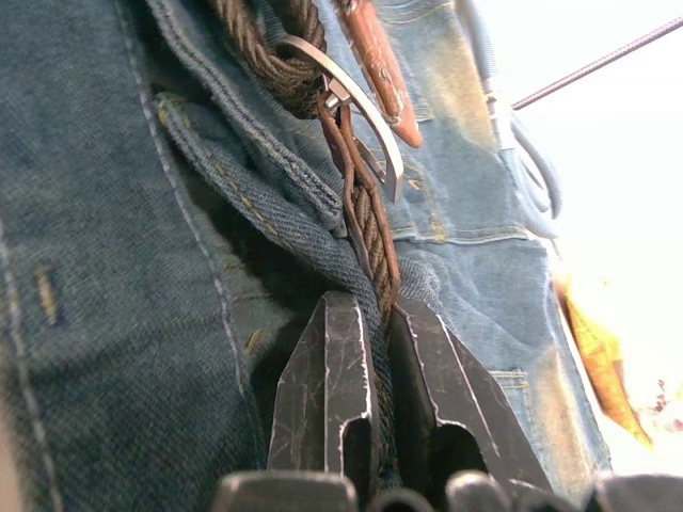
Question: Distance from camera: which is greater, the point at (199, 497) or the buckle near (347, 100)?
Answer: The buckle near (347, 100).

Question: How far do you reckon the point at (339, 329) is from the buckle near (347, 100)? [millimeters]
Answer: 57 mm.

Question: If I'm looking through this camera, how far away is the point at (202, 169)? [millimeters]
Answer: 87 mm.

Question: Estimate the distance from the camera to the point at (170, 225). [millimeters]
Answer: 87 mm.

Question: Estimate the distance from the camera to the point at (180, 355). [millimeters]
Answer: 76 mm.

Question: Please report the distance between the lens and the point at (96, 155). [millimeters]
Answer: 80 mm.

Question: Tell me how far it is between the point at (96, 155) and the point at (170, 225). [millimeters]
Answer: 19 mm.

Question: Estimate depth: the point at (339, 329). [millimeters]
Answer: 75 mm.

